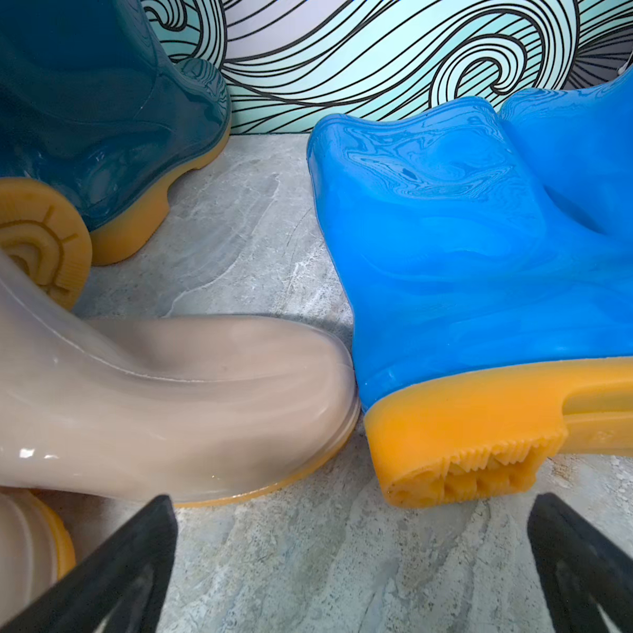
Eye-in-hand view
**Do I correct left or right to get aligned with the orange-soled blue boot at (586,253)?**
right

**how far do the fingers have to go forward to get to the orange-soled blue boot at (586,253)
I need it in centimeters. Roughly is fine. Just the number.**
9

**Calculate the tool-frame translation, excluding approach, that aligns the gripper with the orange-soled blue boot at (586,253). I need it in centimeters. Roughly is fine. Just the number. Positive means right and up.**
11, 4

